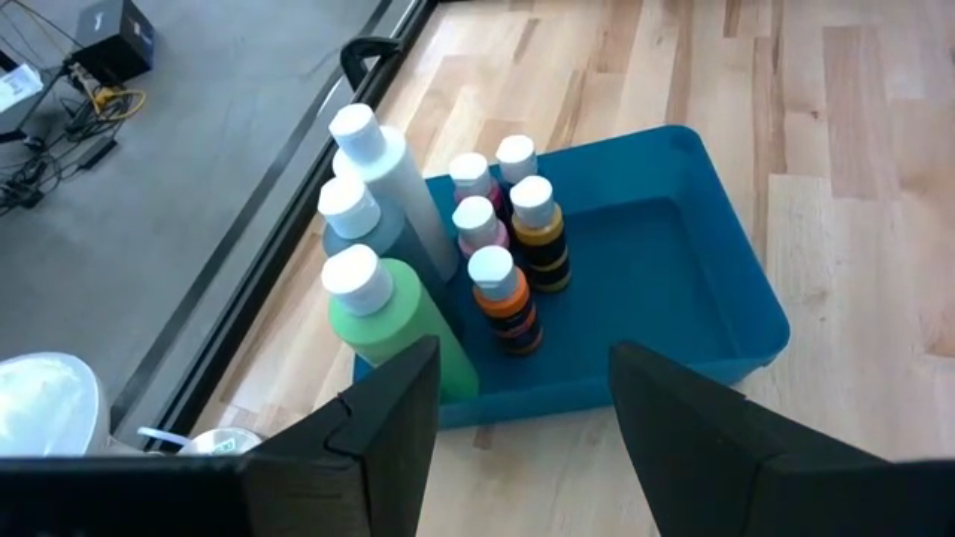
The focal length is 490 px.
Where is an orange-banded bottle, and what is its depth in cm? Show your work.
Location: (502, 291)
Opposite edges: (484, 311), (528, 289)
Apparent size = sqrt((528 - 484)**2 + (311 - 289)**2) = 49 px
Real size ~ 3.0 cm
Depth = focal length * real size / apparent size = 490 * 3.0 / 49 = 30.0 cm
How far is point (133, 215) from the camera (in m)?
2.009
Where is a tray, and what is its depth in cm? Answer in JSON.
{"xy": [667, 290], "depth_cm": 35.6}
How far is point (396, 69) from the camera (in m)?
0.587
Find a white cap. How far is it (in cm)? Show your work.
Location: (355, 278)
Opposite edges: (337, 254), (378, 309)
Apparent size = sqrt((378 - 337)**2 + (309 - 254)**2) = 69 px
Real size ~ 3.1 cm
Depth = focal length * real size / apparent size = 490 * 3.1 / 69 = 22.0 cm
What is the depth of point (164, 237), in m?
1.893
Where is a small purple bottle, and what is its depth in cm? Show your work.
Location: (482, 231)
Opposite edges: (457, 230), (497, 219)
Apparent size = sqrt((497 - 457)**2 + (230 - 219)**2) = 41 px
Real size ~ 2.6 cm
Depth = focal length * real size / apparent size = 490 * 2.6 / 41 = 31.1 cm
